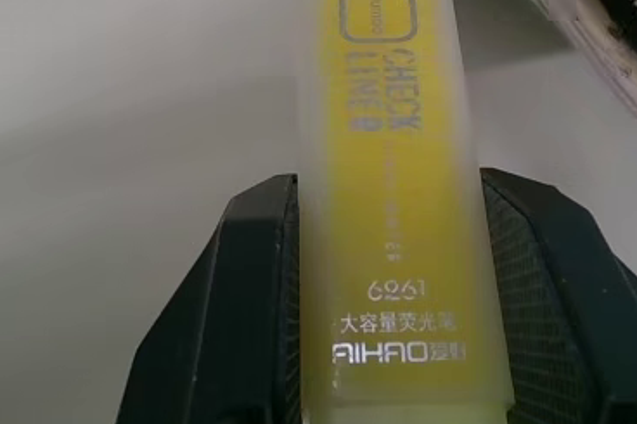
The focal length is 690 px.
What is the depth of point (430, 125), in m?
0.09
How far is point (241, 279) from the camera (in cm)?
7.1
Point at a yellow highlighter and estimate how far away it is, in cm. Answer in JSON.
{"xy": [402, 333], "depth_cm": 7.7}
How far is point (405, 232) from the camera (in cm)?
8.3
